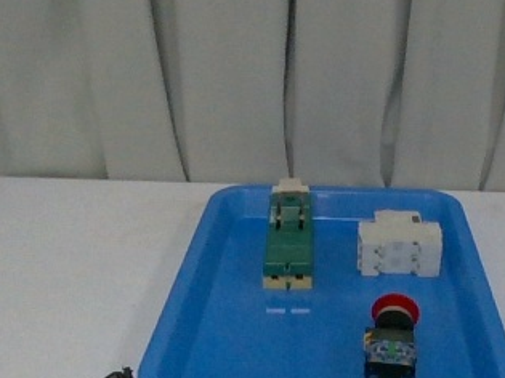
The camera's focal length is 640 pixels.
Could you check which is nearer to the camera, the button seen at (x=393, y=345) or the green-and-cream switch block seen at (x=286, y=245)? The button
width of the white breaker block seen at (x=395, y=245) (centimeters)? Roughly 7.5cm
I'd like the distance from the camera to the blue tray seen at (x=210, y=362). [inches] Roughly 19.2in
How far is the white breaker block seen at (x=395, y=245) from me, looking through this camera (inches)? Roughly 22.8in
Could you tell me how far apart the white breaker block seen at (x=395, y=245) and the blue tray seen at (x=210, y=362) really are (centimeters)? Roughly 19.6cm
